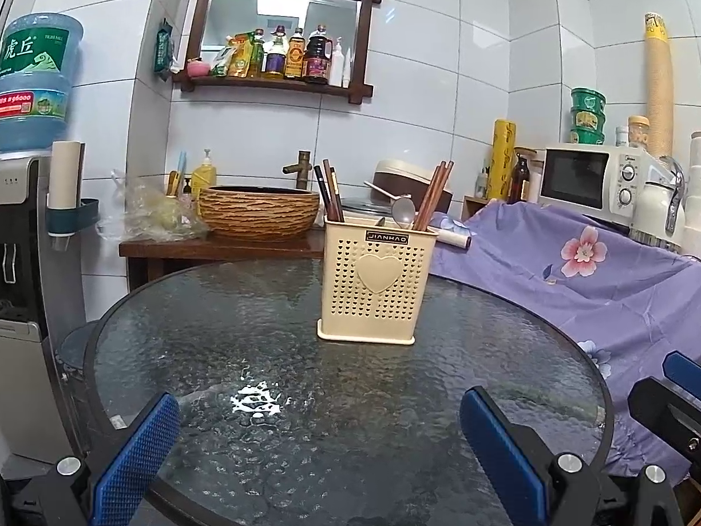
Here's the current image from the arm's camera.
Input: Where would you grab the microwave at [599, 183], its left or right side, to pull it out toward the nearest side edge of the image?
Output: Right
Input: If the image were mirrored left to right before planning, on which side, right or left, would the microwave at [599, 183] appear?
Output: Left
